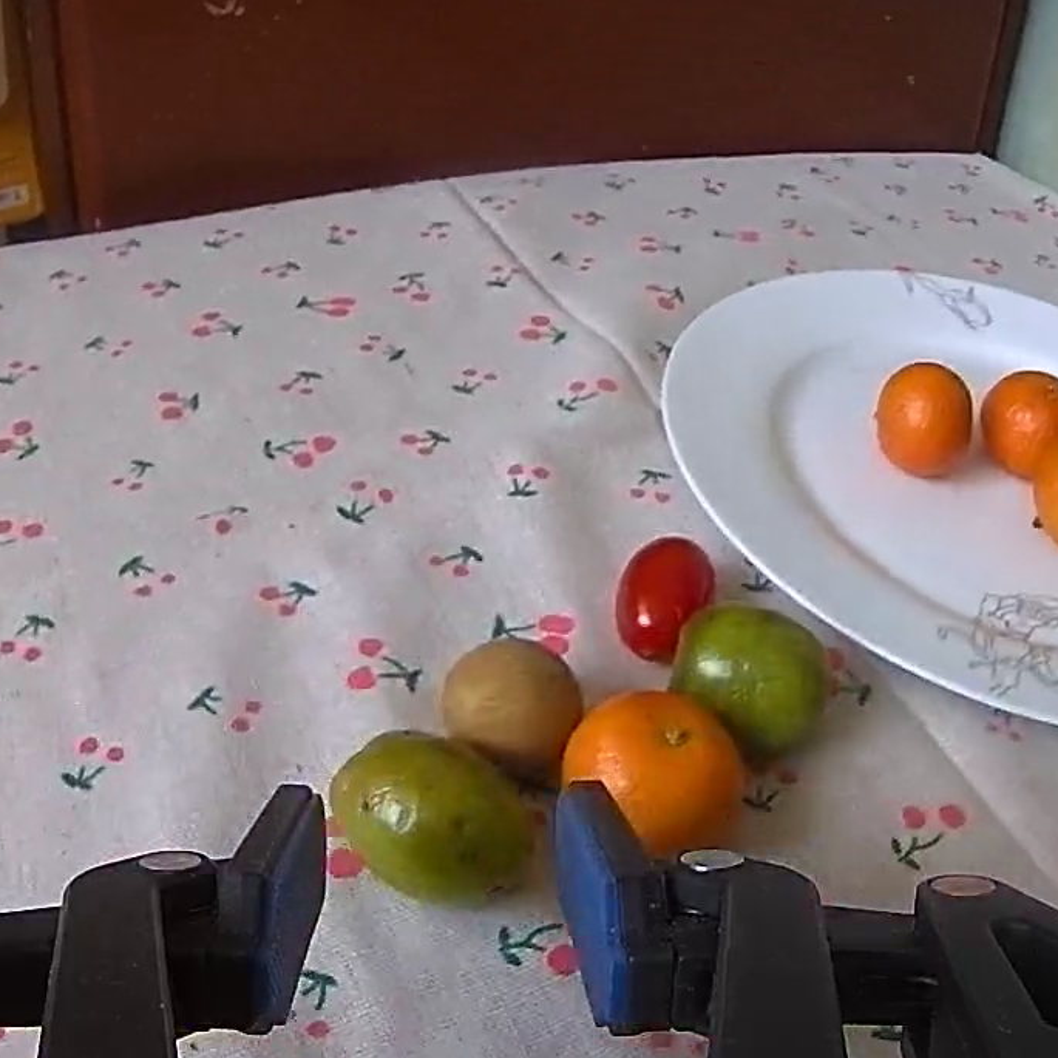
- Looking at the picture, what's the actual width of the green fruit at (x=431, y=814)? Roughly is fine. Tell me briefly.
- Just about 34 mm.
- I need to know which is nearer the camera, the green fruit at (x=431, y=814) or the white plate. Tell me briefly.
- The green fruit sits closer.
